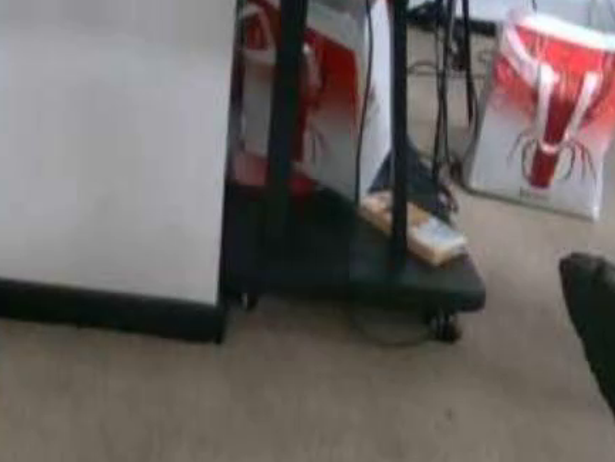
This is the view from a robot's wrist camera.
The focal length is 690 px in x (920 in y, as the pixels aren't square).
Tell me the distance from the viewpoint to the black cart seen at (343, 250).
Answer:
About 1129 mm from the camera.
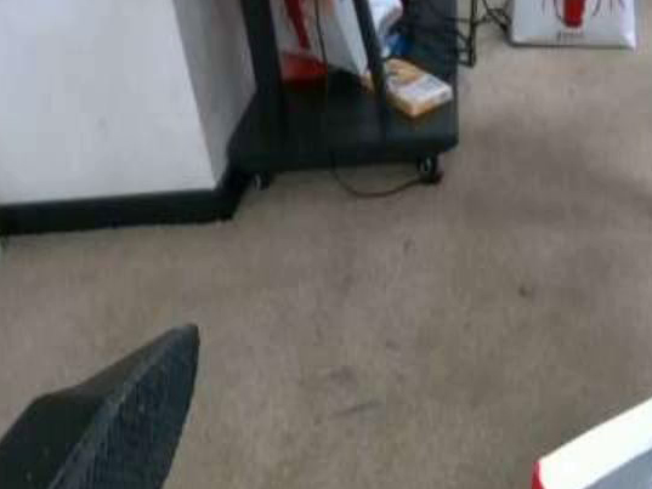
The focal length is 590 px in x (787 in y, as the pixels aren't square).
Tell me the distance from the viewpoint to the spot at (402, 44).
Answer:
About 1261 mm from the camera.
